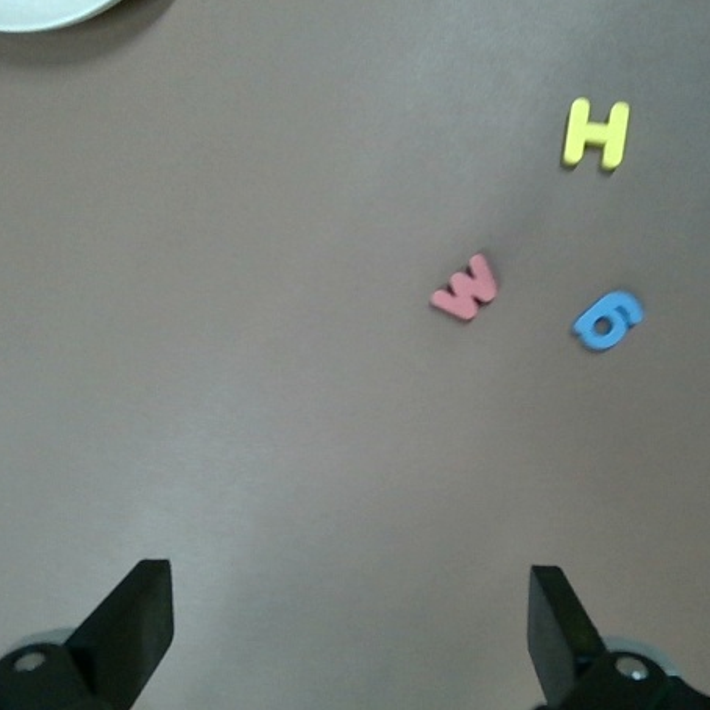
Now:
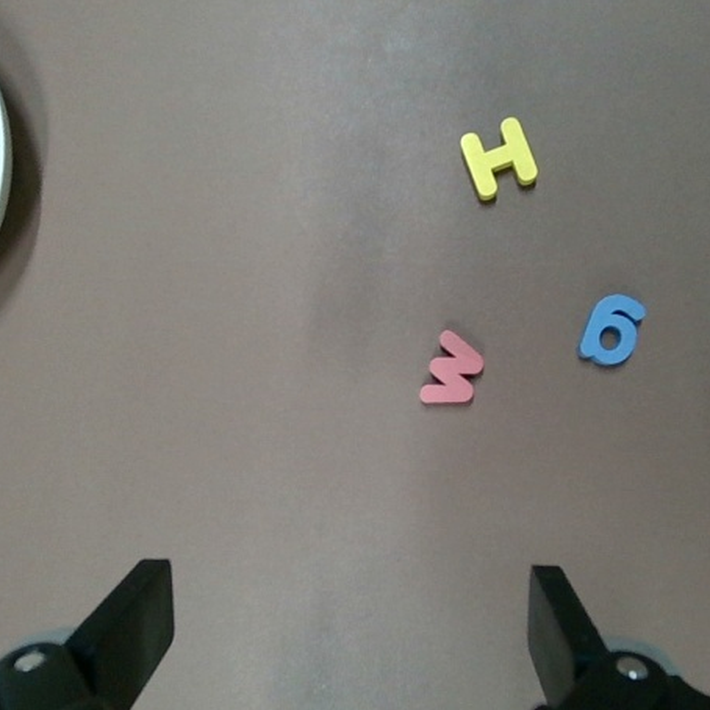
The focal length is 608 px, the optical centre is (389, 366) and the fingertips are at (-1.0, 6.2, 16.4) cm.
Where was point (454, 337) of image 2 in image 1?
[482, 263]
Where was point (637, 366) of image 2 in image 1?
[613, 358]
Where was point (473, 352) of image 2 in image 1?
[491, 283]
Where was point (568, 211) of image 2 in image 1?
[627, 208]
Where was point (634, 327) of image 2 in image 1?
[625, 327]
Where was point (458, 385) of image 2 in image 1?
[466, 303]
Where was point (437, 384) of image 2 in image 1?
[450, 294]
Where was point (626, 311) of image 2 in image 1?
[627, 311]
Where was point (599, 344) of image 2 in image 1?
[591, 327]
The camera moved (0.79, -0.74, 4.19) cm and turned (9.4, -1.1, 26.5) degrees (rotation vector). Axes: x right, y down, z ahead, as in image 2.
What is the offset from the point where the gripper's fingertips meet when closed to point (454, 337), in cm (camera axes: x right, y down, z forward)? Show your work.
Same point in image 1: (482, 263)
Lens distortion: small
Corrected for the turn = (482, 263) rotated by (-9.4, 1.1, -26.5) degrees = (459, 328)
Parallax in y = 328 - 337 = -9 px, too small to triangulate
Estimated depth ≈ 29.0 cm
Right of the camera = (x - centre x) × depth / focal length = (454 - 389) × 29.0 / 608 = 3.1 cm
Down from the camera = (y - centre y) × depth / focal length = (337 - 366) × 29.0 / 608 = -1.4 cm
Offset = (right, down, depth) - fingertips = (3.1, -1.4, 29.0) - (-1.0, 6.2, 16.4) = (4.1, -7.6, 12.6) cm
Between the fingers? no
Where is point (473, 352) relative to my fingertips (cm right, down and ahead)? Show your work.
Same point in image 1: (491, 283)
Lens distortion: small, but the point shifts too little to triangulate reliably
Estimated depth ≈ 28.9 cm
Right of the camera = (x - centre x) × depth / focal length = (473 - 389) × 28.9 / 608 = 4.0 cm
Down from the camera = (y - centre y) × depth / focal length = (352 - 366) × 28.9 / 608 = -0.7 cm
Offset = (right, down, depth) - fingertips = (4.0, -0.7, 28.9) - (-1.0, 6.2, 16.4) = (5.0, -6.9, 12.5) cm
Between the fingers? no
